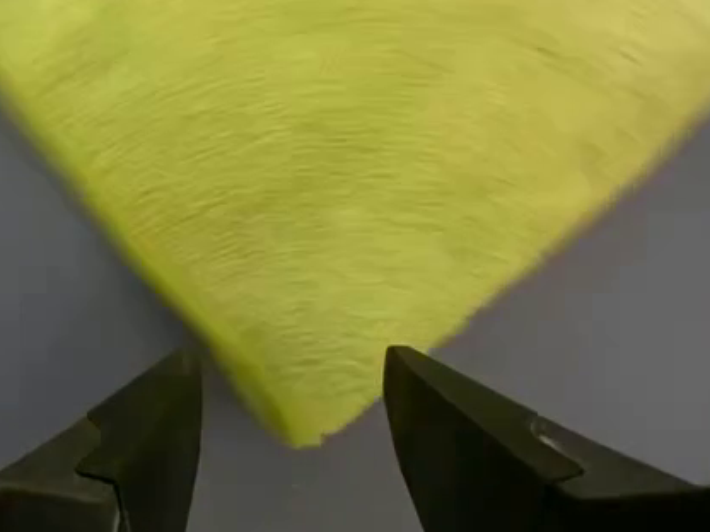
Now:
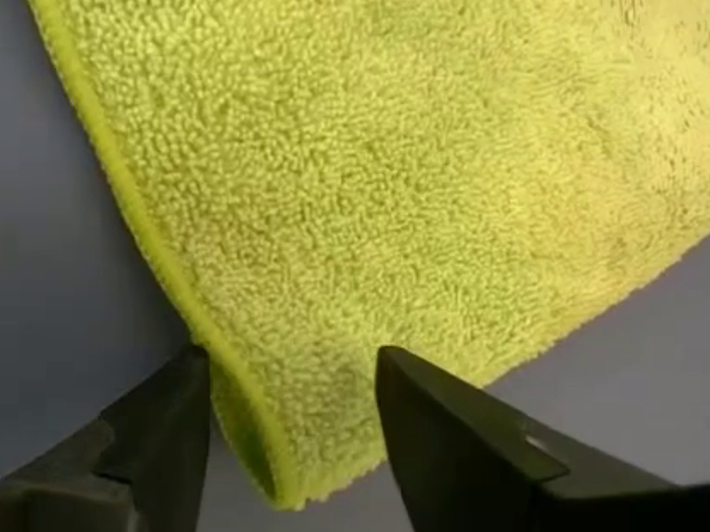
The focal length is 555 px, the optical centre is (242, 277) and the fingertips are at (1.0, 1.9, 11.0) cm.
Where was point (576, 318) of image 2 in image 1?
[557, 228]
